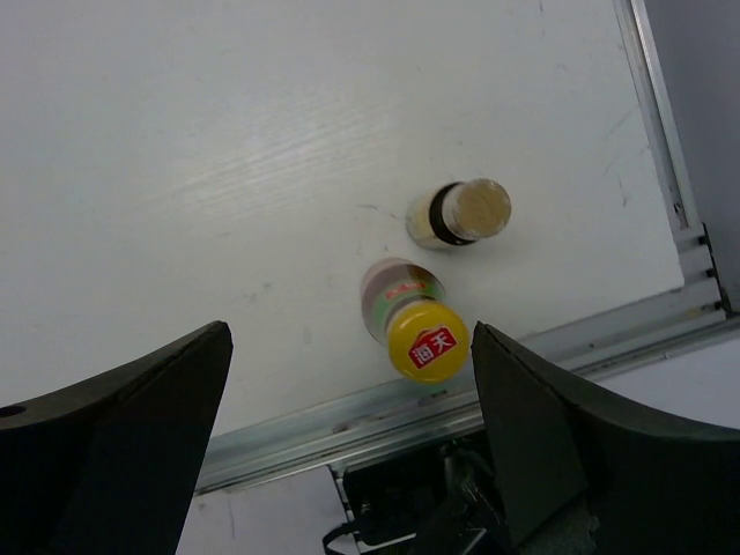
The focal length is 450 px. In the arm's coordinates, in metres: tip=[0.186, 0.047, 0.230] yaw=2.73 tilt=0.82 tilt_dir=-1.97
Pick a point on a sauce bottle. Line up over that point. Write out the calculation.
Sauce bottle: pixel (407, 317)
Where the gripper would land: (366, 287)
Offset right in the image ≈ 0.020 m
Offset up in the image ≈ 0.001 m
Image right, in the arm's axes = (cos(yaw), sin(yaw)) = (cos(2.73), sin(2.73)) = (-0.916, 0.400)
Image up, in the arm's axes = (-sin(yaw), cos(yaw)) = (-0.400, -0.916)
Move = offset right × image right + offset up × image up = 0.020 × (-0.916, 0.400) + 0.001 × (-0.400, -0.916) = (-0.019, 0.007) m
Goal = tip + move = (0.186, 0.047) + (-0.019, 0.007) = (0.167, 0.054) m
Distance to move = √((-0.019)² + 0.007²) = 0.02025 m
Lined up before the move (within 0.02 m)? 0.02025 ≥ 0.02, so no
